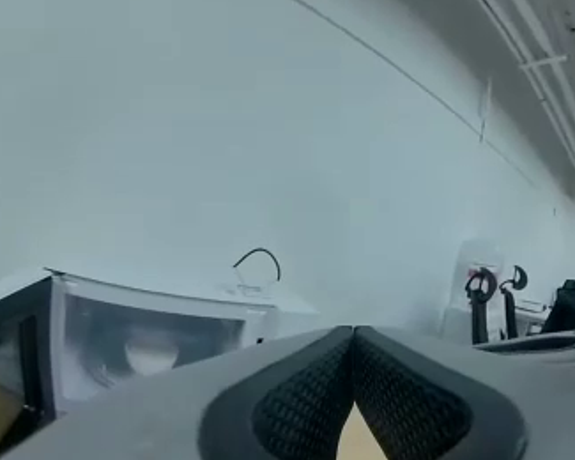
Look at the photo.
the point at (199, 214) distance to camera	0.92 m.
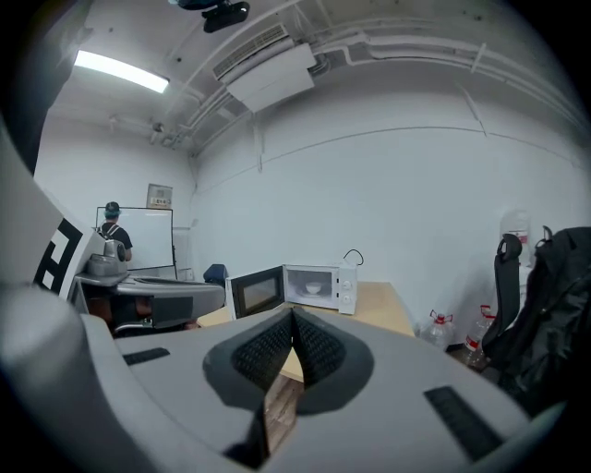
the point at (324, 173) distance to camera	1.25 m.
